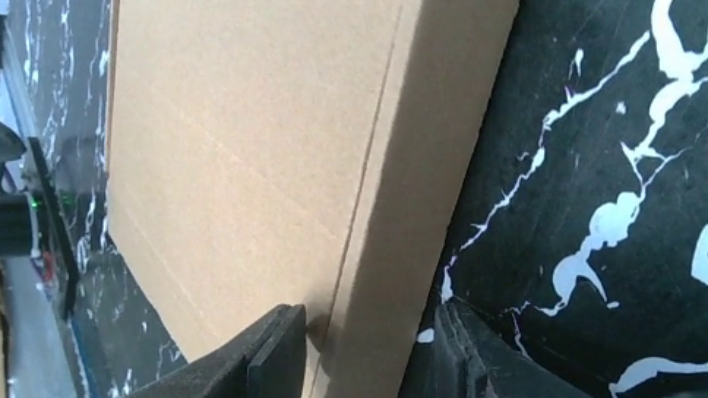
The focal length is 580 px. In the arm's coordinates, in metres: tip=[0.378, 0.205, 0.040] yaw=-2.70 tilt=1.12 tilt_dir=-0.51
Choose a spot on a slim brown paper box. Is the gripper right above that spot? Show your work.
Slim brown paper box: at (307, 53)
Where the gripper would land: (367, 314)
Gap right in the image ≈ -0.008 m
Gap up in the image ≈ 0.066 m
Image right, in the arm's axes = (cos(yaw), sin(yaw)) = (cos(-2.70), sin(-2.70)) = (-0.904, -0.427)
Image up, in the arm's axes = (-sin(yaw), cos(yaw)) = (0.427, -0.904)
Move = gap right × image right + gap up × image up = -0.008 × (-0.904, -0.427) + 0.066 × (0.427, -0.904) = (0.035, -0.056) m
New position = tip + move = (0.378, 0.205) + (0.035, -0.056) = (0.413, 0.149) m
Length of the move = √(0.035² + (-0.056)²) = 0.066 m
Lined up (within 0.02 m)? 0.066 ≥ 0.02, so no
